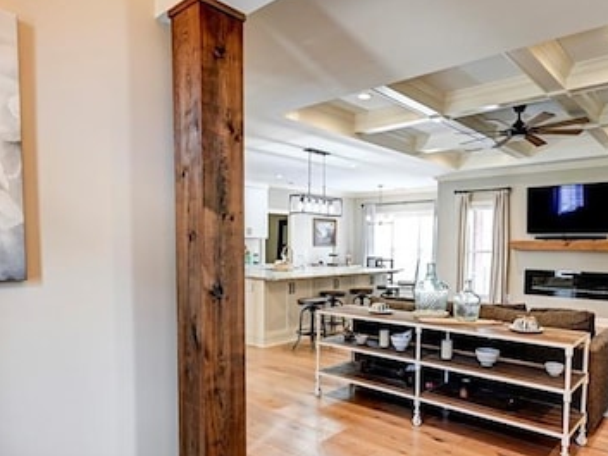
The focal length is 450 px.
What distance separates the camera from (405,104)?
455 cm

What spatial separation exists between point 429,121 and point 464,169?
245cm

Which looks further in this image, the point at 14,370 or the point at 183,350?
the point at 183,350

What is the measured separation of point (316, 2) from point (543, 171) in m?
5.96

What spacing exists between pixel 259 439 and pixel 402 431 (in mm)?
1047

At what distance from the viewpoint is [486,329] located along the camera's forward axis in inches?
117

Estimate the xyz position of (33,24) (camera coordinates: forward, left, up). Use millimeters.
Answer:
(2025, 1083, 807)

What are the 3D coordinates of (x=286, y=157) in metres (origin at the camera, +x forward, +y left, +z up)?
(7.04, 0.22, 1.04)

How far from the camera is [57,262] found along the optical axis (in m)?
2.03

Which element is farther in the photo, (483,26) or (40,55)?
(483,26)

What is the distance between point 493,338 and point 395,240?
28.0 ft

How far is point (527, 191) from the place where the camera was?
7318 millimetres

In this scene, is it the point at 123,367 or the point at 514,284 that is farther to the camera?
the point at 514,284

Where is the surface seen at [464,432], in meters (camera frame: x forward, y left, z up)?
(3.06, -1.18, -1.51)

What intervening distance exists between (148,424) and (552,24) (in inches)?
125

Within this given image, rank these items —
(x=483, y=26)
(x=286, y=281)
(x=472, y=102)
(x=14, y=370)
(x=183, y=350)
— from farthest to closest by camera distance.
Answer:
(x=286, y=281), (x=472, y=102), (x=483, y=26), (x=183, y=350), (x=14, y=370)

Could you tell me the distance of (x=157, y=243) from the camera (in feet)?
7.65

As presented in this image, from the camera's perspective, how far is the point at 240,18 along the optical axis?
7.61ft

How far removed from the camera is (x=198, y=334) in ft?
6.97

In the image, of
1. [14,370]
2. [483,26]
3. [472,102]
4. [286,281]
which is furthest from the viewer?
[286,281]

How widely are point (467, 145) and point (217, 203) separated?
5.48m

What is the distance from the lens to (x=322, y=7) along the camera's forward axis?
8.89 feet

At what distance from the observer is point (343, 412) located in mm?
3560
